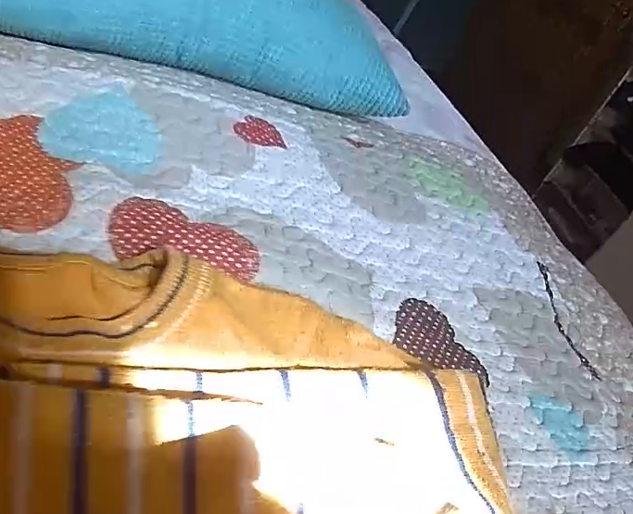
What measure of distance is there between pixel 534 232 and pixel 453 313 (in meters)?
0.217

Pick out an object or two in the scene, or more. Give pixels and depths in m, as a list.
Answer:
- quilted bedspread (406, 247): 0.429 m

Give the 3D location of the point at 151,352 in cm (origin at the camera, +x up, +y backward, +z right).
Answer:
(-4.0, -24.0, -7.2)

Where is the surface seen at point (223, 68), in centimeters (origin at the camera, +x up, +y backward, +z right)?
(16.8, -48.0, -7.9)

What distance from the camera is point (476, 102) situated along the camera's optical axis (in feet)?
9.370

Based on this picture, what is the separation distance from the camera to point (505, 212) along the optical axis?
1.826 feet

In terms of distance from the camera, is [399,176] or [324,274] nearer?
[324,274]

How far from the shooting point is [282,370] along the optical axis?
0.853 ft

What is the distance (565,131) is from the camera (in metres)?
2.318

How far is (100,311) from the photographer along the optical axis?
0.809 ft

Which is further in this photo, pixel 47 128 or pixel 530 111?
pixel 530 111

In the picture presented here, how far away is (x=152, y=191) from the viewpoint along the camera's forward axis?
355mm

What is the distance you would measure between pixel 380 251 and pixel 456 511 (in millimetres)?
211

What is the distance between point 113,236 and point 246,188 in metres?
0.116

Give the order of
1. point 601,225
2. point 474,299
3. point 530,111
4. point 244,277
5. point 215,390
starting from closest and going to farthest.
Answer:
1. point 215,390
2. point 244,277
3. point 474,299
4. point 601,225
5. point 530,111

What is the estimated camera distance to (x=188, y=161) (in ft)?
1.286

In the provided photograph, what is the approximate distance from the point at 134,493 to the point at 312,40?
1.393ft

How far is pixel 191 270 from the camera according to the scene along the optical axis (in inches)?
10.98
